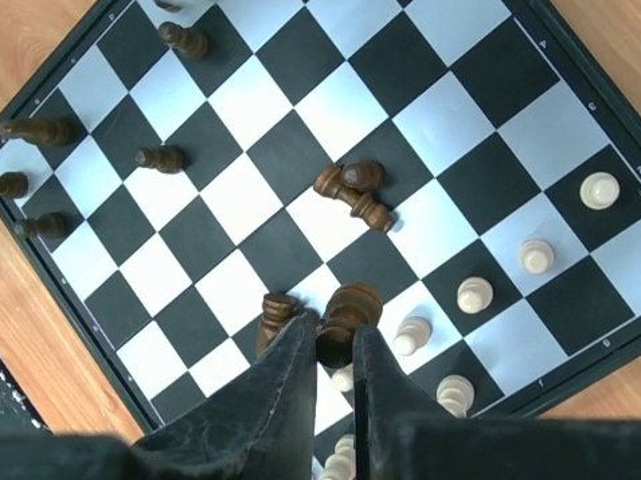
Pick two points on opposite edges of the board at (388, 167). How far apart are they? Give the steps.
True size ≈ 31.2 cm
Endpoints: (101, 361), (579, 40)
Size in pixels = √((579 − 101)² + (361 − 40)²) = 576 px
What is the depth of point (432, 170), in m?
0.28
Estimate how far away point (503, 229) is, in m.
0.27
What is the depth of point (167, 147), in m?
0.31
